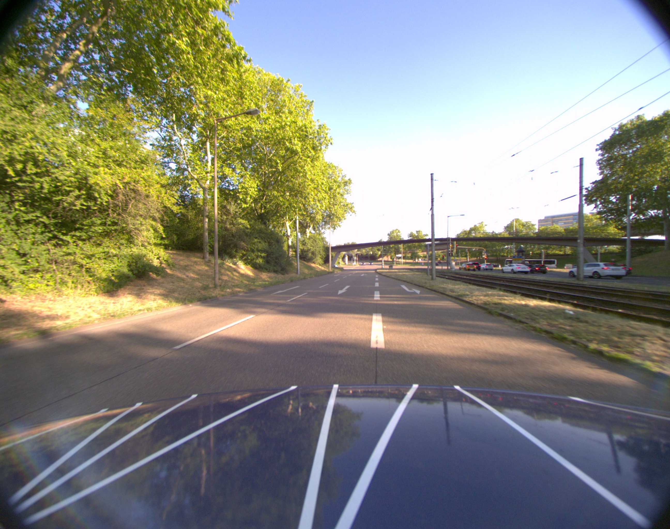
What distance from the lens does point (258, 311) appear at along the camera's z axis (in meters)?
8.85

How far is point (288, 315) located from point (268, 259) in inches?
725

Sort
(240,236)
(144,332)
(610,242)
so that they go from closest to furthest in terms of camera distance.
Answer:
(144,332) < (240,236) < (610,242)

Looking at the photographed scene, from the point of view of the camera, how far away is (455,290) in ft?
40.0

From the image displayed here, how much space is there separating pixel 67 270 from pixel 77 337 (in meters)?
4.49

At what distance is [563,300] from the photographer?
1001cm

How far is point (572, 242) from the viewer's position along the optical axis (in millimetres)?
40401

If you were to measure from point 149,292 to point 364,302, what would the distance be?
10.2 m

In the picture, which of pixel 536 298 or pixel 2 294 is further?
pixel 536 298

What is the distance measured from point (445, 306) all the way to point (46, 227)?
15.4 metres

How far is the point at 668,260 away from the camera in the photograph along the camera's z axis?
28741 mm

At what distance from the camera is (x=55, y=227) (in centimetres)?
870

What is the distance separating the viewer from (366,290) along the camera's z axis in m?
14.7

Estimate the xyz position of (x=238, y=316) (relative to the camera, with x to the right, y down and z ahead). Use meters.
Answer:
(-3.40, 1.71, 8.22)

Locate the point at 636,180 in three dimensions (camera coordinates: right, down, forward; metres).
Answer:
(41.04, -11.89, 32.15)

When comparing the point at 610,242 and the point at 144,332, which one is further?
the point at 610,242

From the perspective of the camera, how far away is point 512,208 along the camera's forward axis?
54199 mm

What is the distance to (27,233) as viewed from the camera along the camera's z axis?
7725 millimetres

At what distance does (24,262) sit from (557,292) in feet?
74.8

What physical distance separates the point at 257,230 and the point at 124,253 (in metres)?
16.0

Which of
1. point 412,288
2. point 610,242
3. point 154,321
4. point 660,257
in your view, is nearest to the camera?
point 154,321

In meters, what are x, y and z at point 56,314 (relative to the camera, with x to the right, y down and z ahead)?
(-8.81, 1.49, 7.40)

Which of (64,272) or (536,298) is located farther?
(536,298)
